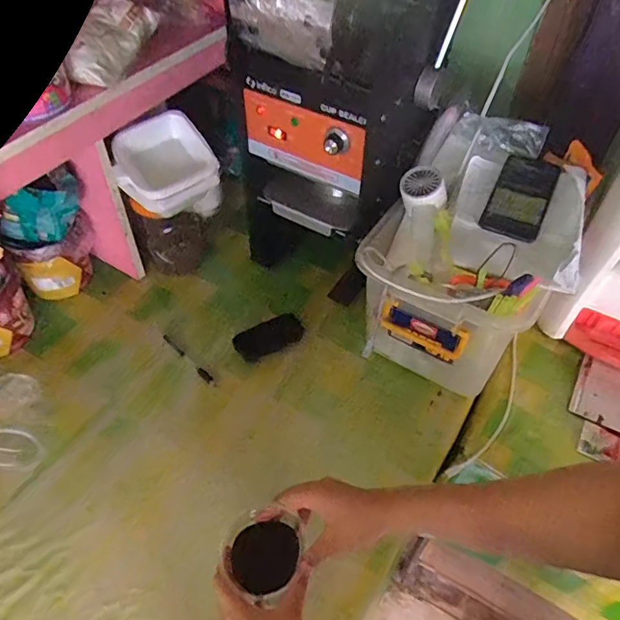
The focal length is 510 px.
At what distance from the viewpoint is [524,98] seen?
115.0 cm

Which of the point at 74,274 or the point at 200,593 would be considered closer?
the point at 200,593

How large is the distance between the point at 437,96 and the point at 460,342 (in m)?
0.359

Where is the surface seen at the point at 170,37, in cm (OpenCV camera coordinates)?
(-21.0, -41.0, 75.9)

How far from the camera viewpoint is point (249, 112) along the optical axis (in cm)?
72.1

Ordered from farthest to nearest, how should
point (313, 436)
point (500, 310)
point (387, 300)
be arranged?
point (313, 436)
point (387, 300)
point (500, 310)

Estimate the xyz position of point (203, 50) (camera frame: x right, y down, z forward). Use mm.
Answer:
(-139, -337, 657)

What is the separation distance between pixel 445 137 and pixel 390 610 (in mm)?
1100

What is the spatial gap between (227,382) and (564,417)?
1.699ft

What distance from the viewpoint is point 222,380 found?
772 millimetres

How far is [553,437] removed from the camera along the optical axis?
0.749 m

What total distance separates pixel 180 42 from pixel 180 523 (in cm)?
69.4

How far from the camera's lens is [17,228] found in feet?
2.515

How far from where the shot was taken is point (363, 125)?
621 mm

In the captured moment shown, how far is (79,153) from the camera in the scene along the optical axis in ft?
2.487

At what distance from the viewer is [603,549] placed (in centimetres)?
37.0

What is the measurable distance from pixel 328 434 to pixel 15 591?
421mm

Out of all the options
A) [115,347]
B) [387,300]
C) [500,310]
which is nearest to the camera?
[500,310]

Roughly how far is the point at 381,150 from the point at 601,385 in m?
0.508

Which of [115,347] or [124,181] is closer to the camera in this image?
[124,181]

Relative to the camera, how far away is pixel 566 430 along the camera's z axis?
29.72 inches

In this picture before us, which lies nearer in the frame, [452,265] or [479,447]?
[452,265]

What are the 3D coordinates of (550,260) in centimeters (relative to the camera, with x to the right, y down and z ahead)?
(30.0, -6.2, 63.1)
